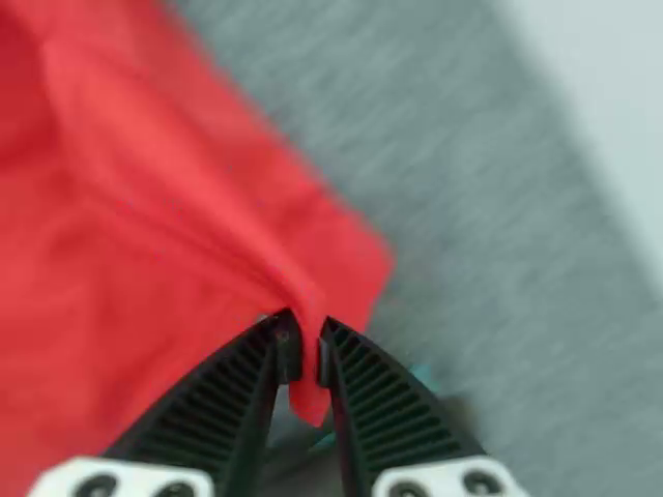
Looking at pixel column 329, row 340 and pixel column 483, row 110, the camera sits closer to pixel column 329, row 340.
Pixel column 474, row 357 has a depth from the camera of 32.1 centimeters.
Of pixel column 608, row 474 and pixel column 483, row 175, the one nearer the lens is pixel column 483, row 175.
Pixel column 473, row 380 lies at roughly 32.2 centimeters from the camera.
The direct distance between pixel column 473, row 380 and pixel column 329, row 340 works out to 23.1 centimeters.
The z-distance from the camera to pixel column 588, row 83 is 33.1 centimeters.
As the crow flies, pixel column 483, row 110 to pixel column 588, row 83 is 8.6 centimeters.
